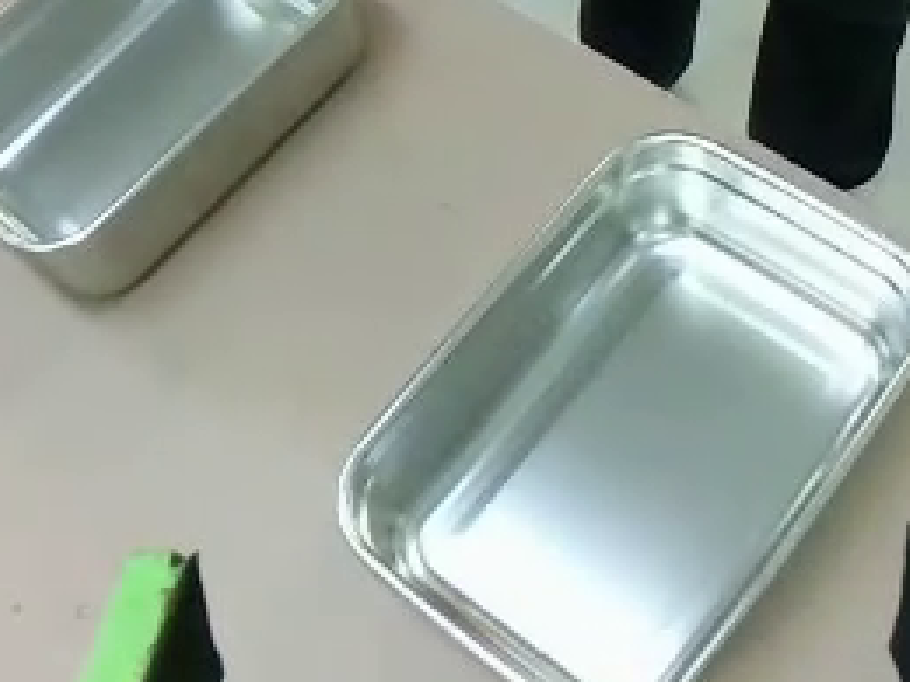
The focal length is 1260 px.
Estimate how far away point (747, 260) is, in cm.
45.8
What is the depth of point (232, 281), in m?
0.494
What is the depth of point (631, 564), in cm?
41.4
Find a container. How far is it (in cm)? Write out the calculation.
Pixel: (607, 459)
Edges: (464, 640), (811, 201)
Size in pixels = sqrt((811 - 464)**2 + (640 - 201)**2) = 560 px
Real size ~ 18.8 cm
Depth = focal length * real size / size in pixels = 1260 * 18.8 / 560 = 42.3 cm
